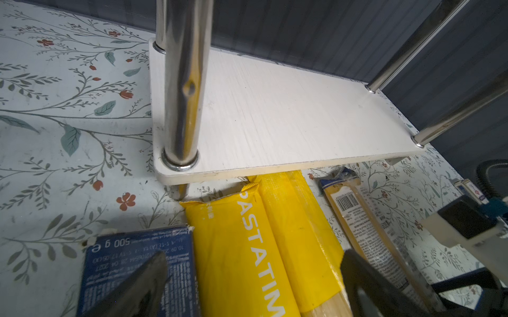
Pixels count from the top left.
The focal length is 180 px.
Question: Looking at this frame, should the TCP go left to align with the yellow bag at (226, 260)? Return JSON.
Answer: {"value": true}

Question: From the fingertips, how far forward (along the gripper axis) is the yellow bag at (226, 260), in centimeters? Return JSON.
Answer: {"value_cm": 4.0}

